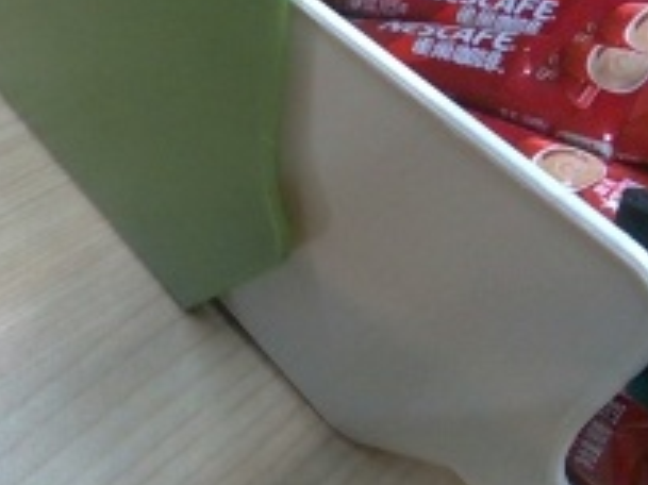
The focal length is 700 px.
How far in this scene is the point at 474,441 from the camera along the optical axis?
0.424ft

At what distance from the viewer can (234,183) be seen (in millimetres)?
132

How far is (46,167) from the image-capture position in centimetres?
21.4

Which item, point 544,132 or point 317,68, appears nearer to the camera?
point 317,68

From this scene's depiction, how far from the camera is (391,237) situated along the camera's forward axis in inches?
4.16

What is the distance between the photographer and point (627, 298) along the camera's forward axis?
0.079 metres

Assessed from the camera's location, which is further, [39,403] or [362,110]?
[39,403]

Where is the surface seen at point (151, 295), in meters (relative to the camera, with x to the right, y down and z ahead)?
(-0.050, 0.015, 0.197)

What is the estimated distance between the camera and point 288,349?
0.572 ft

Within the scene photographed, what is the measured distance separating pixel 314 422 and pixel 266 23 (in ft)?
0.380

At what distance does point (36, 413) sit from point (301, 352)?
0.070 m

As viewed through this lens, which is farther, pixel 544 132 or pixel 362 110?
pixel 544 132

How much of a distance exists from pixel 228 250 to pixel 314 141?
4.5cm

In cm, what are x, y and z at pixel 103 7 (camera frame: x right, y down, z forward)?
(-4.5, -4.8, 13.5)

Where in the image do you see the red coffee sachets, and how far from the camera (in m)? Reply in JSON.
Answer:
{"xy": [640, 49], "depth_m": 0.151}

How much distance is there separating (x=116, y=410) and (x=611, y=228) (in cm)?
13.8

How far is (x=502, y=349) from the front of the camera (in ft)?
0.327

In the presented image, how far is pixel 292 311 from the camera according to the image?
160mm
